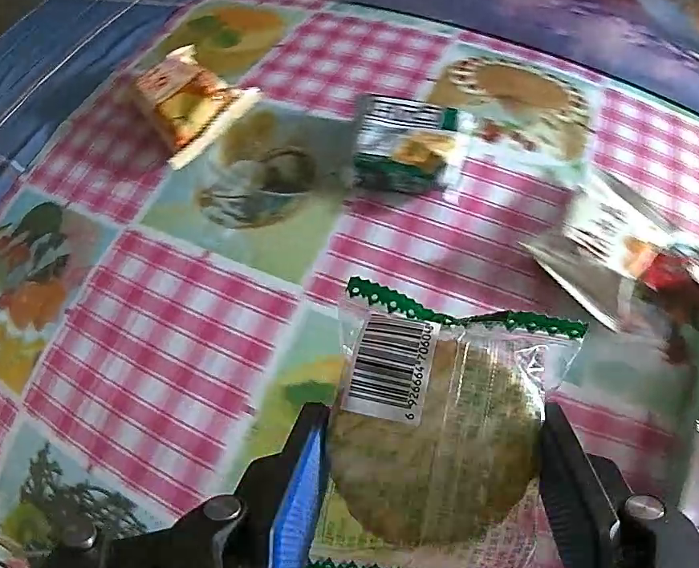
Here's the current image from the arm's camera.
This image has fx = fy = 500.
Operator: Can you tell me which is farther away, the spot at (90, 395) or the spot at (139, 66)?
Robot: spot at (139, 66)
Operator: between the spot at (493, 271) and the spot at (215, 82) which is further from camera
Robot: spot at (215, 82)
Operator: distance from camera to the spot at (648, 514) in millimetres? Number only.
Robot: 66
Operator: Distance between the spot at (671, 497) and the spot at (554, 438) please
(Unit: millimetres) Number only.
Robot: 136
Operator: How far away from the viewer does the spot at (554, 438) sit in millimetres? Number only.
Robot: 97
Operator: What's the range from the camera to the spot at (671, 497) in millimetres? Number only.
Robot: 170
